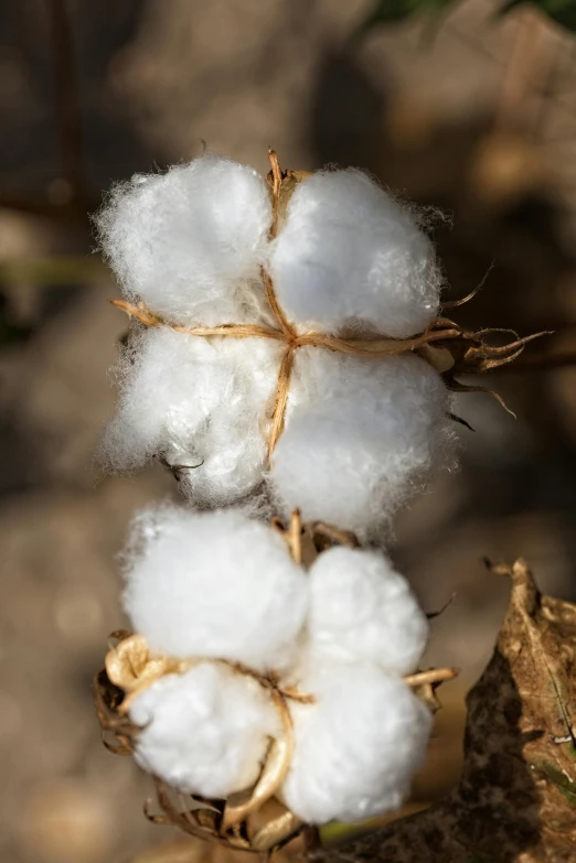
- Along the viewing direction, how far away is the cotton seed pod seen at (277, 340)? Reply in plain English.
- Along the camera's viewing axis, the cotton seed pod seen at (277, 340) is 0.291 meters out.
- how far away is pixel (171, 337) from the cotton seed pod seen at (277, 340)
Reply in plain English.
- The vector from the cotton seed pod seen at (277, 340) to pixel (171, 337) has a length of 0.023 meters.
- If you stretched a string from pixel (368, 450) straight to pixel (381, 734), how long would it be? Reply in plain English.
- Going straight from pixel (368, 450) to pixel (381, 734) covers 0.054 meters.
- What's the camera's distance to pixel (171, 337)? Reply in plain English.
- Pixel (171, 337) is at a depth of 0.296 meters.
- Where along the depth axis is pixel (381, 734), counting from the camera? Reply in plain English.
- By my estimate, pixel (381, 734) is 0.253 meters from the camera.
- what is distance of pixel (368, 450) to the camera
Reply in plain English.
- The camera sees pixel (368, 450) at a depth of 0.274 meters.
